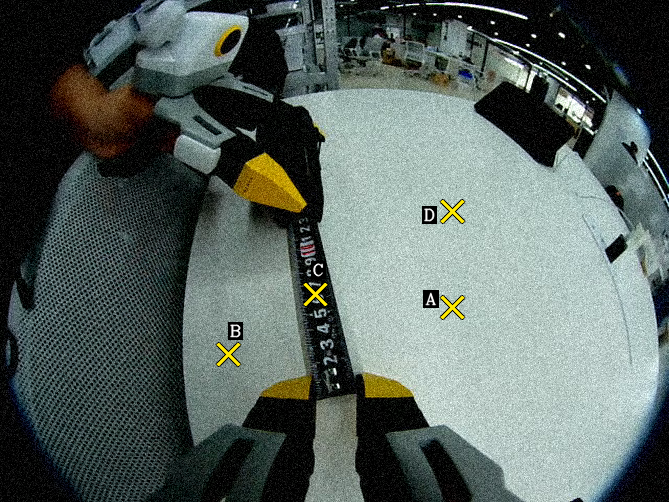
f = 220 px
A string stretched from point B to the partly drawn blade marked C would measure 7.8 cm.
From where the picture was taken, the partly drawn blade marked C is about 13.0 cm away.
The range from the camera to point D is 18.4 cm.
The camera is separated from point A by 14.3 cm.
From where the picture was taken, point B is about 13.4 cm away.
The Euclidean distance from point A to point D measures 9.4 cm.
